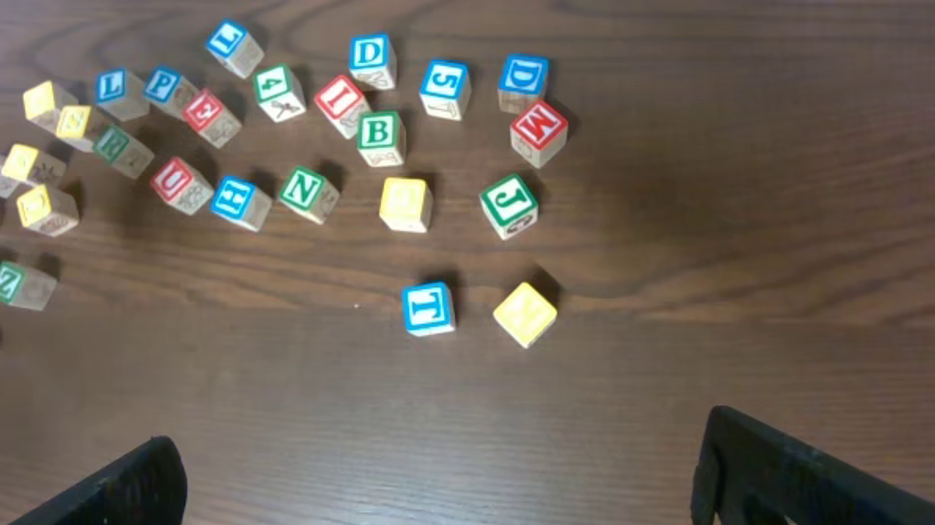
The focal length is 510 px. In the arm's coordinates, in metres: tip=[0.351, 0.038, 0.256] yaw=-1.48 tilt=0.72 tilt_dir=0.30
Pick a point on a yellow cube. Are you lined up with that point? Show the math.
Yellow cube: at (405, 211)
Spot straight below the gripper: (501, 436)
Gap right in the picture ≈ -0.059 m
Gap up in the picture ≈ 0.153 m
Picture right, in the arm's axes = (cos(yaw), sin(yaw)) = (cos(-1.48), sin(-1.48)) = (0.091, -0.996)
Picture up, in the arm's axes = (-sin(yaw), cos(yaw)) = (0.996, 0.091)
Move = gap right × picture right + gap up × picture up = -0.059 × (0.091, -0.996) + 0.153 × (0.996, 0.091) = (0.147, 0.073) m
Goal = tip + move = (0.351, 0.038) + (0.147, 0.073) = (0.498, 0.111) m
Distance to move = √(0.147² + 0.073²) = 0.164 m
Lined up (within 0.02 m)? 0.164 ≥ 0.02, so no
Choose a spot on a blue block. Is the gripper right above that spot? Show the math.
Blue block: at (428, 316)
Spot straight below the gripper: (501, 436)
Gap right in the picture ≈ -0.043 m
Gap up in the picture ≈ 0.077 m
Picture right, in the arm's axes = (cos(yaw), sin(yaw)) = (cos(-1.48), sin(-1.48)) = (0.091, -0.996)
Picture up, in the arm's axes = (-sin(yaw), cos(yaw)) = (0.996, 0.091)
Move = gap right × picture right + gap up × picture up = -0.043 × (0.091, -0.996) + 0.077 × (0.996, 0.091) = (0.073, 0.050) m
Goal = tip + move = (0.351, 0.038) + (0.073, 0.050) = (0.424, 0.088) m
Distance to move = √(0.073² + 0.050²) = 0.088 m
Lined up (within 0.02 m)? 0.088 ≥ 0.02, so no
